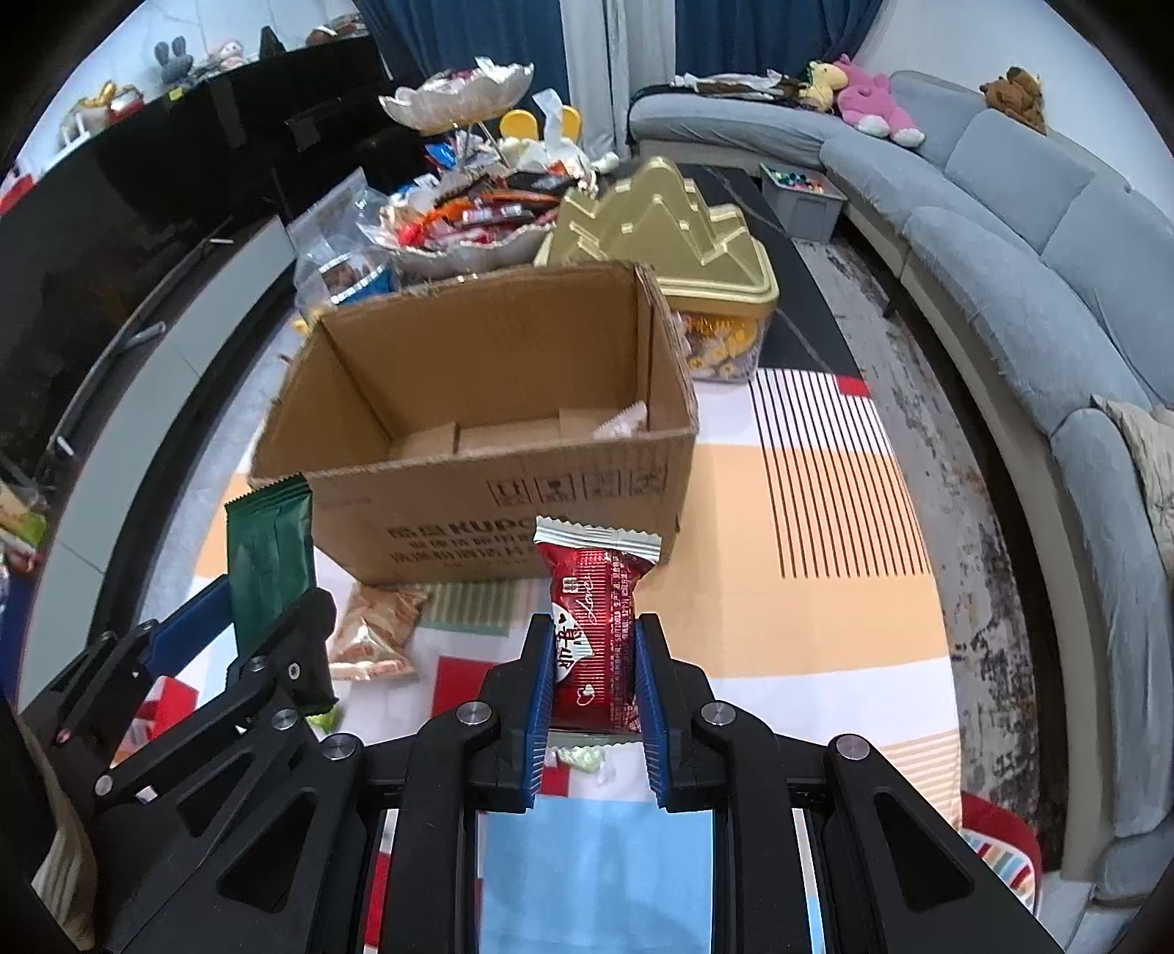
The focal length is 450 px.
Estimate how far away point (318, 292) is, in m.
0.35
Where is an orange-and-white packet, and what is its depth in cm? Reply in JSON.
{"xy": [375, 632], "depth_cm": 26.6}
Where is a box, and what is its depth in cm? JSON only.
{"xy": [441, 522], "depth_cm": 23.2}
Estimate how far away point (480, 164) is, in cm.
66.6
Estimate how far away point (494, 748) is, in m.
0.07
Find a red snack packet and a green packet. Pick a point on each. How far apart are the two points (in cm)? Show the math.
Red snack packet: at (595, 632), depth ≈ 10.9 cm
Green packet: at (268, 562), depth ≈ 13.9 cm
Gap across the image ≈ 12.4 cm
Depth gap = 13.9 − 10.9 = 3.0 cm
Distance = √(gap across the image² + depth gap²) = √(12.4² + 3.0²) = 12.8 cm
